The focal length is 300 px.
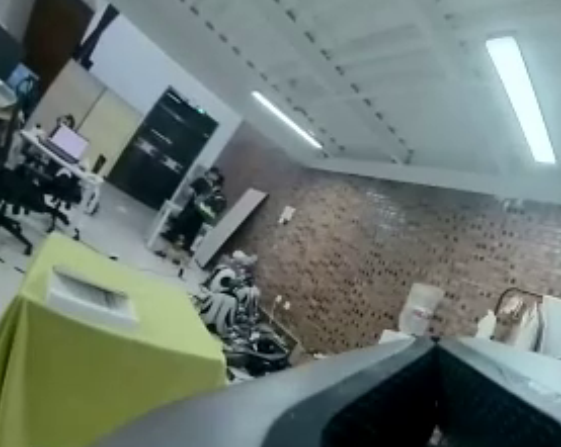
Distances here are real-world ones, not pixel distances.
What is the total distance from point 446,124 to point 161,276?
400.4 centimetres

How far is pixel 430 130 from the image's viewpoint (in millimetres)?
3038

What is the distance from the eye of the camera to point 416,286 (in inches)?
104.77

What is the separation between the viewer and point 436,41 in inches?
65.02

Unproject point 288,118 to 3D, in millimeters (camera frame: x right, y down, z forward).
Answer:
(51, -1427, 4213)

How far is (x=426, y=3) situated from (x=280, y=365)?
3.419 meters

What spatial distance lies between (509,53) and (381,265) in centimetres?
270.2

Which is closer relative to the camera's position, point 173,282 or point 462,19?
point 462,19

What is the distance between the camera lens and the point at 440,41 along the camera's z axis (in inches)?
65.09

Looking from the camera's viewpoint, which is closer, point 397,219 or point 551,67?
point 551,67

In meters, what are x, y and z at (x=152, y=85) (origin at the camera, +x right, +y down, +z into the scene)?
(-3.822, -3.661, 8.762)

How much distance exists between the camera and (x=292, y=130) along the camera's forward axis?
527.6 centimetres

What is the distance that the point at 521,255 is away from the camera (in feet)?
6.883

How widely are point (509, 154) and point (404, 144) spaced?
156.1 cm

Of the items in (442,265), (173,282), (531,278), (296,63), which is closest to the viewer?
(531,278)

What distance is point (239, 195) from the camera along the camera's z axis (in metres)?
7.645

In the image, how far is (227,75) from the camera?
15.320 feet

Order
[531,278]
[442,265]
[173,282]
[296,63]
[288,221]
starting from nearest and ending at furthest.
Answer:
[531,278] < [442,265] < [296,63] < [173,282] < [288,221]

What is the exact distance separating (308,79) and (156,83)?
676.4 centimetres

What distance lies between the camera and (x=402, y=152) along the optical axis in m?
3.796

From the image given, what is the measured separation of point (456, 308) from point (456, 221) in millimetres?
936

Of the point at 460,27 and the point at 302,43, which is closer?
the point at 460,27

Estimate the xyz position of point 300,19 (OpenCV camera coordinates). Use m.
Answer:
(0.044, -1.935, 2.670)
